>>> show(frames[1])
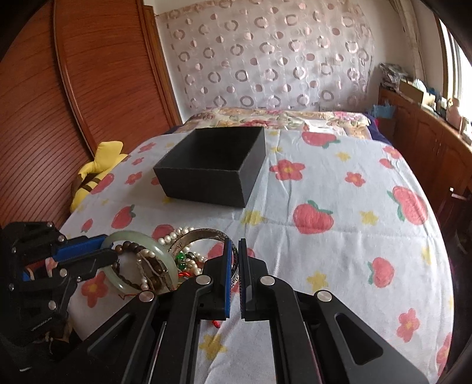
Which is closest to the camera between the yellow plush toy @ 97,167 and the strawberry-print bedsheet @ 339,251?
The strawberry-print bedsheet.
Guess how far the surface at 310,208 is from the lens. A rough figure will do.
21 centimeters.
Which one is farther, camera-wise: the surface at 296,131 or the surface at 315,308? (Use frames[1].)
The surface at 296,131.
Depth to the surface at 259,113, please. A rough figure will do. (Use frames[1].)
127 centimeters.
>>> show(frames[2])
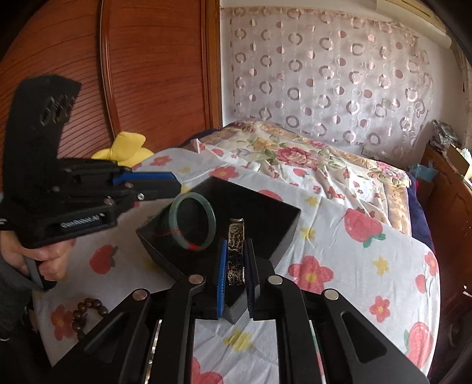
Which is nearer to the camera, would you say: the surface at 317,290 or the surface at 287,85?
The surface at 317,290.
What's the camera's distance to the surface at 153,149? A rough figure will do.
93 centimeters.
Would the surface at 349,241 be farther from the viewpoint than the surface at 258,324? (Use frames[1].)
Yes.
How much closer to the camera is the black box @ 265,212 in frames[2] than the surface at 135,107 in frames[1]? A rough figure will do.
72 centimeters.
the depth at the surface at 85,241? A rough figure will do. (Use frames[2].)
22 centimeters.
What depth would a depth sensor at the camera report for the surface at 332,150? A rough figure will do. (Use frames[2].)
106 centimeters.
